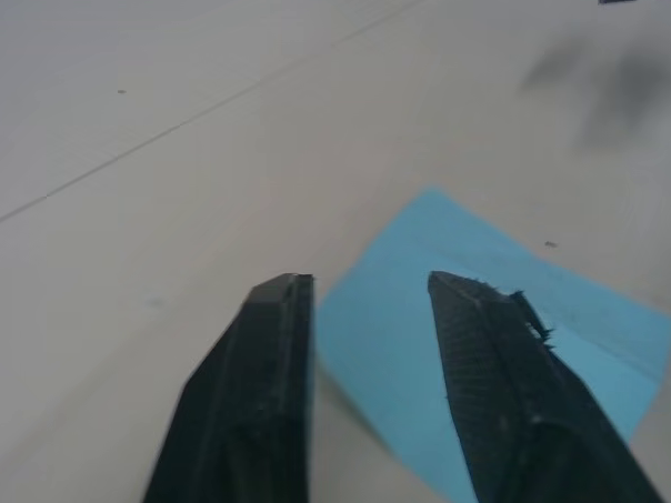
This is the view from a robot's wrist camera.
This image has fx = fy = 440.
Q1. Order pixel (251,374) and pixel (169,300) by distance to the camera: which is closest?
A1. pixel (251,374)

Q2. Which of pixel (279,330) and pixel (469,240) is the camera farther from?
A2. pixel (469,240)

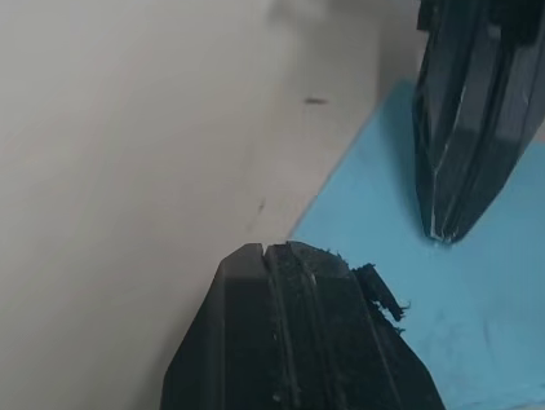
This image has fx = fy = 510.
Q3. Order pixel (300,155) and pixel (478,188) by distance to the camera: which is closest?
A3. pixel (478,188)

Q4. Which of pixel (495,75) and pixel (258,358) is the camera farther from?
A4. pixel (495,75)

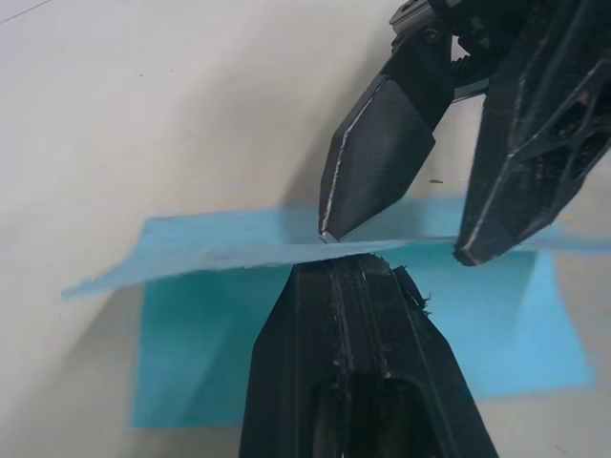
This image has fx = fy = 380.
Q5. Order pixel (465,241) and pixel (422,119) by distance to the camera: which is closest?
A5. pixel (465,241)

Q6. Which of pixel (516,68) and pixel (480,52) is the camera farther from?
A6. pixel (480,52)

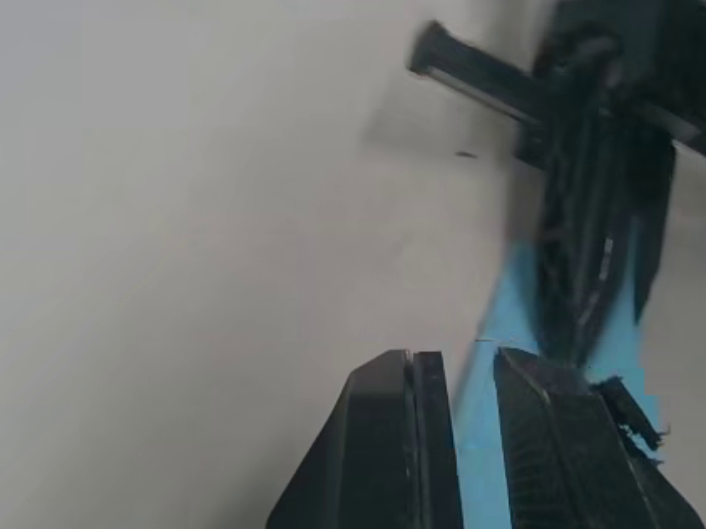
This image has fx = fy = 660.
Q7. Order pixel (604,493) and pixel (643,54) by distance to the camera: which is closest?
A7. pixel (604,493)

Q8. Which of pixel (380,183) and pixel (624,313) is the camera farther from?
A8. pixel (380,183)

